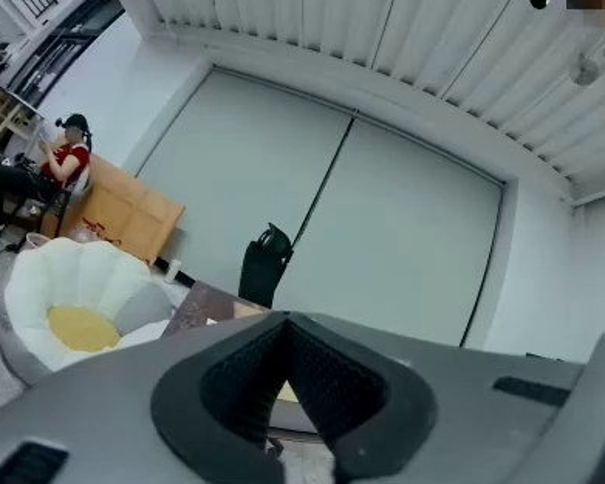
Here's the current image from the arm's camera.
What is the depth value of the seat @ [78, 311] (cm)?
83 cm.
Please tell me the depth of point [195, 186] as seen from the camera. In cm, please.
182 cm.
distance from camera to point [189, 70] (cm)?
176 cm.
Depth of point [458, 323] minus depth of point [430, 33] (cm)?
61 cm.
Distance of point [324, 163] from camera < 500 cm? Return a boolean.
True
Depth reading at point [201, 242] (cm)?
177 cm.
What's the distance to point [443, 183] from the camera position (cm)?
187 cm.
